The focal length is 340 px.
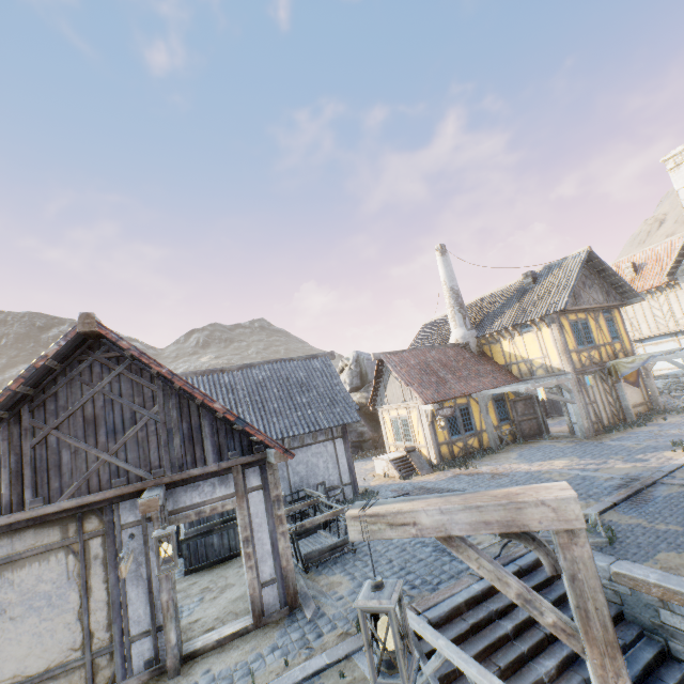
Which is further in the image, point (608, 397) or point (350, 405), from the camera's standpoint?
point (608, 397)

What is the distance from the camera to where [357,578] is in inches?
294

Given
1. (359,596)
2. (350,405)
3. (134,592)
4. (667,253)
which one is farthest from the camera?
(667,253)

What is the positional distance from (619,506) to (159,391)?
10.9 m

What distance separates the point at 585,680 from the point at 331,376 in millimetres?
11047

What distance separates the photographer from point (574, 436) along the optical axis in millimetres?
16062

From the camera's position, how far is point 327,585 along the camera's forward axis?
7.44 meters

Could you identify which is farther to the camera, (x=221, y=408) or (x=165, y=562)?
(x=221, y=408)

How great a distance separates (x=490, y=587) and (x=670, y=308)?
24685 mm

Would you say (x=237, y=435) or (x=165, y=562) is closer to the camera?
(x=165, y=562)

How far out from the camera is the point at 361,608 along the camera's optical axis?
7.45 ft

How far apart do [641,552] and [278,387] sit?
11.1 metres

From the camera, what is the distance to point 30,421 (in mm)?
5586

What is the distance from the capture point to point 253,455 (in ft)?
22.4

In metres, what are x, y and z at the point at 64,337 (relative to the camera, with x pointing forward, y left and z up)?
(5.51, 4.47, 0.08)

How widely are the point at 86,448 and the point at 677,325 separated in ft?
98.4

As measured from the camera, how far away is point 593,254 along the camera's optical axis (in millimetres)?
17500

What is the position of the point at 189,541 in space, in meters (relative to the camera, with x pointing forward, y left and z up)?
(9.59, 4.27, -5.59)

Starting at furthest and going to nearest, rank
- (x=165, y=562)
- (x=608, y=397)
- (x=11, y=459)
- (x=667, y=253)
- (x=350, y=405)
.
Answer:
(x=667, y=253) → (x=608, y=397) → (x=350, y=405) → (x=11, y=459) → (x=165, y=562)

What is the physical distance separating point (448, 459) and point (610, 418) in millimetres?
8152

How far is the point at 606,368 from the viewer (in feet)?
55.8

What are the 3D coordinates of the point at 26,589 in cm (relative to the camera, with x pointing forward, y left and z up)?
(532, 492, -385)

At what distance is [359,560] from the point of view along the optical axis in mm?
8266
